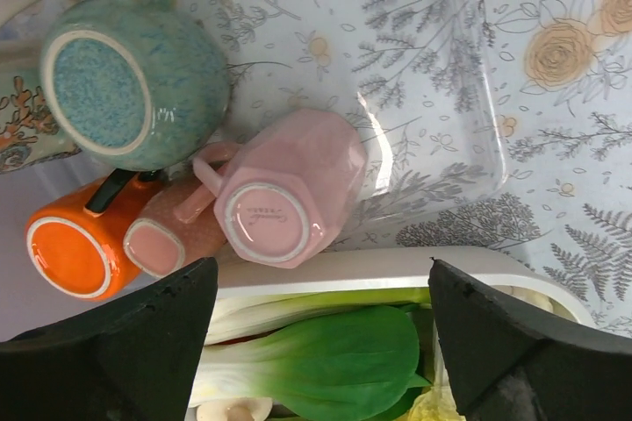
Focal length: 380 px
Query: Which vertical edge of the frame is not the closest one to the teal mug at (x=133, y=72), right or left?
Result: Right
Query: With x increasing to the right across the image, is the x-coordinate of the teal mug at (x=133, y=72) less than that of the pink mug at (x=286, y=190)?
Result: Yes
